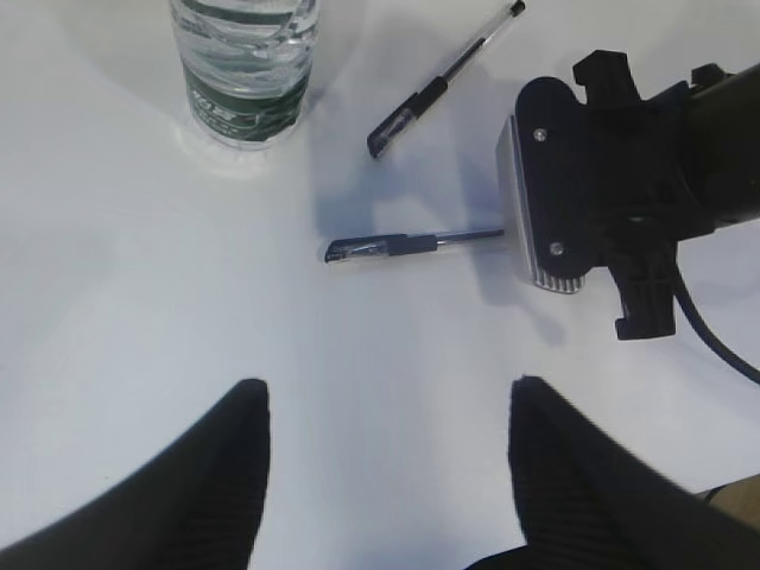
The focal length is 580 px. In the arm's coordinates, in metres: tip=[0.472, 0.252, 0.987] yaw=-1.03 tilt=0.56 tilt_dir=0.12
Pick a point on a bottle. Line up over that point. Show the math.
Bottle: pixel (246, 50)
Spot straight below the gripper: (288, 373)
Offset right in the picture ~ -0.031 m
Offset up in the picture ~ 0.131 m
Picture right, in the arm's axes = (cos(yaw), sin(yaw)) = (cos(-1.03), sin(-1.03)) = (0.515, -0.857)
Picture up, in the arm's axes = (-sin(yaw), cos(yaw)) = (0.857, 0.515)
Move = offset right * picture right + offset up * picture up = -0.031 * (0.515, -0.857) + 0.131 * (0.857, 0.515) = (0.096, 0.094) m
Target = tip + move = (0.472, 0.252) + (0.096, 0.094) = (0.568, 0.346) m
Length of the move = sqrt(0.096**2 + 0.094**2) = 0.134 m
Lined up to begin with (within 0.02 m)? 0.134 >= 0.02, so no
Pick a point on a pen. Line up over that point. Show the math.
Pen: pixel (420, 101)
Spot straight below the gripper: (288, 373)
Offset right in the picture ~ 0.075 m
Offset up in the picture ~ 0.166 m
Picture right, in the arm's axes = (cos(yaw), sin(yaw)) = (cos(-1.03), sin(-1.03)) = (0.515, -0.857)
Picture up, in the arm's axes = (-sin(yaw), cos(yaw)) = (0.857, 0.515)
Move = offset right * picture right + offset up * picture up = 0.075 * (0.515, -0.857) + 0.166 * (0.857, 0.515) = (0.181, 0.021) m
Target = tip + move = (0.472, 0.252) + (0.181, 0.021) = (0.653, 0.273) m
Length of the move = sqrt(0.181**2 + 0.021**2) = 0.182 m
Lined up to begin with (within 0.02 m)? 0.182 >= 0.02, so no
